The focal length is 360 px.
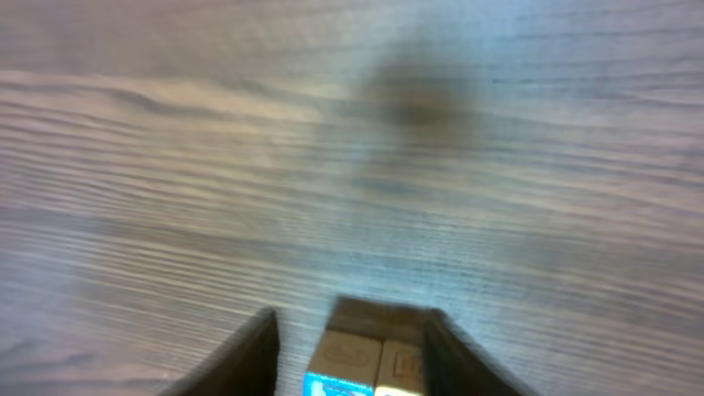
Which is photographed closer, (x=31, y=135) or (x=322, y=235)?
(x=322, y=235)

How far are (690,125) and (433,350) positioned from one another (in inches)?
4.94

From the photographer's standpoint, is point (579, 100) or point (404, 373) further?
point (404, 373)

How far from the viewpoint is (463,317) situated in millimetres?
160

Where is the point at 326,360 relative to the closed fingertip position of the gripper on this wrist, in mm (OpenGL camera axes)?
(-10, -37, -62)

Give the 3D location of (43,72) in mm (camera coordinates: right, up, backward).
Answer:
(-151, 61, -174)

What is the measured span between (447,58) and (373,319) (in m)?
0.12

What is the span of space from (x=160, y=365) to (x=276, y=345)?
0.17 metres

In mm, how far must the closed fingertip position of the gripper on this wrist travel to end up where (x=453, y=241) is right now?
74

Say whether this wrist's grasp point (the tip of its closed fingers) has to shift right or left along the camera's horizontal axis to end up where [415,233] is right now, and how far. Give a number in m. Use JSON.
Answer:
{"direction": "right", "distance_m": 0.029}

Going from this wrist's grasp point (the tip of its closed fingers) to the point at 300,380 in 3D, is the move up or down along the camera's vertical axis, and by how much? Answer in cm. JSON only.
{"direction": "down", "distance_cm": 6.3}

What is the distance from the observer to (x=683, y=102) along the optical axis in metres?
0.12

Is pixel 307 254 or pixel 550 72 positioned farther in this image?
pixel 307 254

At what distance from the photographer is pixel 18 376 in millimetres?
240

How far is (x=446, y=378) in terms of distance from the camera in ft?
0.22

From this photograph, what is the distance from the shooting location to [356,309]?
17.0cm

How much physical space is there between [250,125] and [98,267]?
127 millimetres

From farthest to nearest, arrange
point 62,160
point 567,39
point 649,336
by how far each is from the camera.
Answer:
point 62,160 → point 649,336 → point 567,39

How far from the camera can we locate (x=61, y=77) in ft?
0.57

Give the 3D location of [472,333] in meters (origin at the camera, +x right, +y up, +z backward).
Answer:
(0.056, -0.062, -0.161)

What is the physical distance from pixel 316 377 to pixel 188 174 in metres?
0.11

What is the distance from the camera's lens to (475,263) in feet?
0.50

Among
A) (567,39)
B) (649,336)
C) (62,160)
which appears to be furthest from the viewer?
(62,160)

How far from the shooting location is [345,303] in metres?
0.17

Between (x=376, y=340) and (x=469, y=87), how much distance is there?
121 mm

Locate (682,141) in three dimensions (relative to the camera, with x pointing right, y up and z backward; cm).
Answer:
(11.8, 1.9, -12.5)

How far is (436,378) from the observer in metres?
0.07
